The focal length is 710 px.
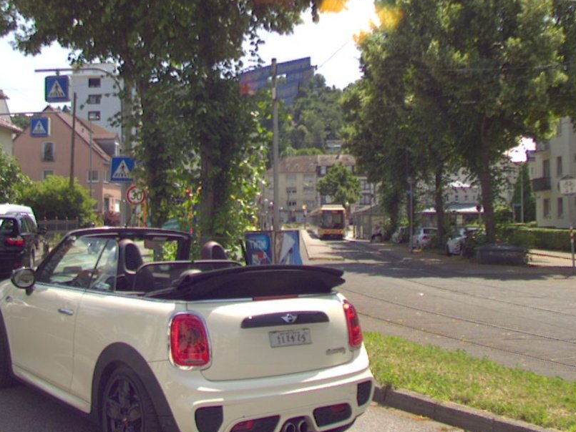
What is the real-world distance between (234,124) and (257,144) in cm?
71

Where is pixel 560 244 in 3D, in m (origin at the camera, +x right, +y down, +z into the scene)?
(15.37, 1.51, 42.89)

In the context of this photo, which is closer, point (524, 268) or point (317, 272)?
point (317, 272)

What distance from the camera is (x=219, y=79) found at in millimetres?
12208

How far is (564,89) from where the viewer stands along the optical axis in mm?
27817

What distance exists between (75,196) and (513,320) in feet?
129

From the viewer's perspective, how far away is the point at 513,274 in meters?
22.4

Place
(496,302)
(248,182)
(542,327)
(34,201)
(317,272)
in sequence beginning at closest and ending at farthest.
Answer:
(317,272) < (542,327) < (248,182) < (496,302) < (34,201)

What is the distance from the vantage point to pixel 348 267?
172 inches

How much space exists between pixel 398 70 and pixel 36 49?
1656cm

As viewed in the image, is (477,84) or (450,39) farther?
(450,39)

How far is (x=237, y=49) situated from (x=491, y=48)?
17996mm

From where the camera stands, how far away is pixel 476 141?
29799 millimetres

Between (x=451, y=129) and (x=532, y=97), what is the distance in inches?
217

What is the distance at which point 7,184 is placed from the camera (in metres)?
33.6

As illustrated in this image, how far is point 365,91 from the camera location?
40.7 meters

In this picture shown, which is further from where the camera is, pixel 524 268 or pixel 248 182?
pixel 524 268

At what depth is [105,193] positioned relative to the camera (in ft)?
224

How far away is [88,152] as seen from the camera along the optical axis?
67.7m

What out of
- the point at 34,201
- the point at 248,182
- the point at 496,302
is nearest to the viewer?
the point at 248,182

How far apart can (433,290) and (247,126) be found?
6590mm

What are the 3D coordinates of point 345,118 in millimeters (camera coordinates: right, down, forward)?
(3917, -6662, 50437)

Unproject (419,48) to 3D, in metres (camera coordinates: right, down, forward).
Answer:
(4.89, -6.18, 27.53)
